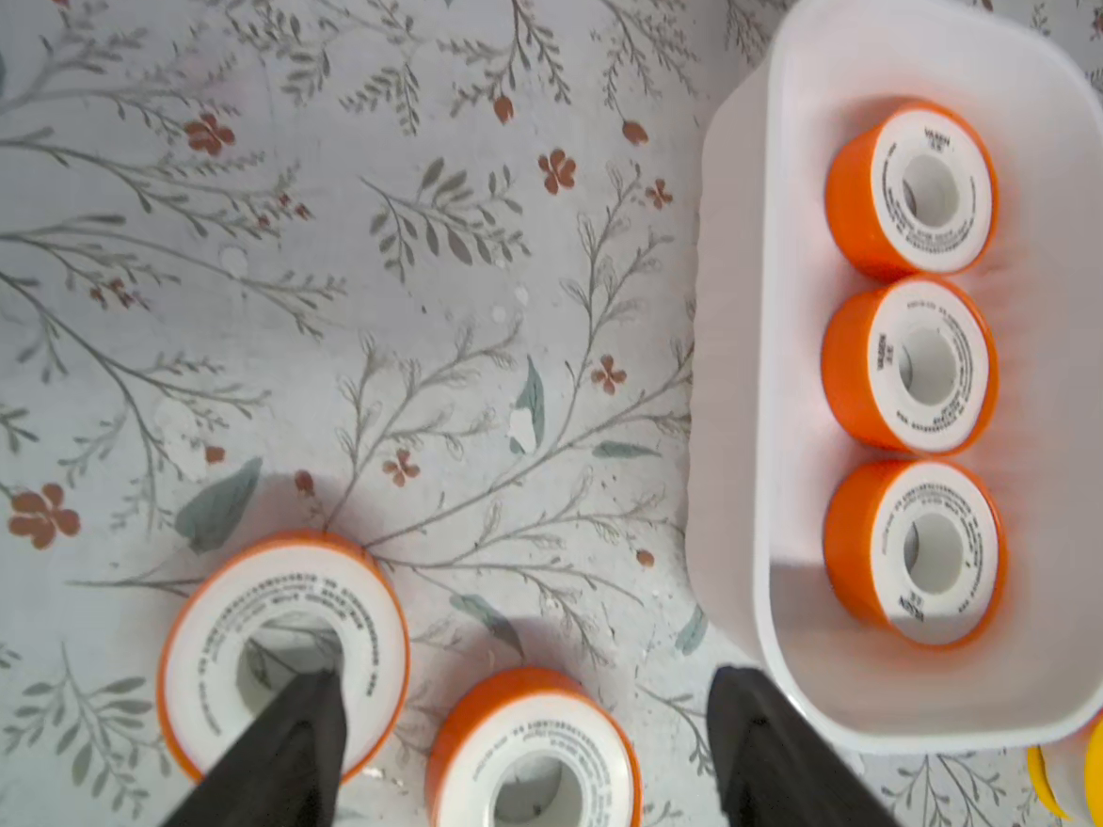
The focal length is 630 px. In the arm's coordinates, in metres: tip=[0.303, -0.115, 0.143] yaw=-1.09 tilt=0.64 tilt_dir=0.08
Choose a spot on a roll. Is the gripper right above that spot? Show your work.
Roll: at (534, 784)
Going straight down, the gripper lands at: (436, 543)
Gap right in the image: about 0.036 m
Gap up in the image: about -0.078 m
Image right, in the arm's axes = (cos(yaw), sin(yaw)) = (cos(-1.09), sin(-1.09)) = (0.462, -0.887)
Image up, in the arm's axes = (-sin(yaw), cos(yaw)) = (0.887, 0.462)
Move = gap right * image right + gap up * image up = 0.036 * (0.462, -0.887) + (-0.078) * (0.887, 0.462) = (-0.053, -0.068) m
Goal = tip + move = (0.303, -0.115) + (-0.053, -0.068) = (0.250, -0.183) m
Length of the move = sqrt((-0.053)^2 + (-0.068)^2) = 0.086 m
Lined up (within 0.02 m)? 0.086 >= 0.02, so no
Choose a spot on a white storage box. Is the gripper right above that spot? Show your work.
White storage box: at (872, 42)
Going straight down, the gripper lands at: (436, 543)
Gap right in the image: about 0.160 m
Gap up in the image: about 0.178 m
Image right, in the arm's axes = (cos(yaw), sin(yaw)) = (cos(-1.09), sin(-1.09)) = (0.462, -0.887)
Image up, in the arm's axes = (-sin(yaw), cos(yaw)) = (0.887, 0.462)
Move = gap right * image right + gap up * image up = 0.160 * (0.462, -0.887) + 0.178 * (0.887, 0.462) = (0.232, -0.060) m
Goal = tip + move = (0.303, -0.115) + (0.232, -0.060) = (0.535, -0.175) m
Length of the move = sqrt(0.232^2 + (-0.060)^2) = 0.240 m
Lined up (within 0.02 m)? 0.240 >= 0.02, so no
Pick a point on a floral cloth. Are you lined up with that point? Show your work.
Floral cloth: at (195, 109)
Going straight down, the gripper lands at: (436, 543)
Gap right in the image: about -0.083 m
Gap up in the image: about 0.139 m
Image right, in the arm's axes = (cos(yaw), sin(yaw)) = (cos(-1.09), sin(-1.09)) = (0.462, -0.887)
Image up, in the arm's axes = (-sin(yaw), cos(yaw)) = (0.887, 0.462)
Move = gap right * image right + gap up * image up = -0.083 * (0.462, -0.887) + 0.139 * (0.887, 0.462) = (0.085, 0.138) m
Goal = tip + move = (0.303, -0.115) + (0.085, 0.138) = (0.388, 0.023) m
Length of the move = sqrt(0.085^2 + 0.138^2) = 0.162 m
Lined up (within 0.02 m)? 0.162 >= 0.02, so no
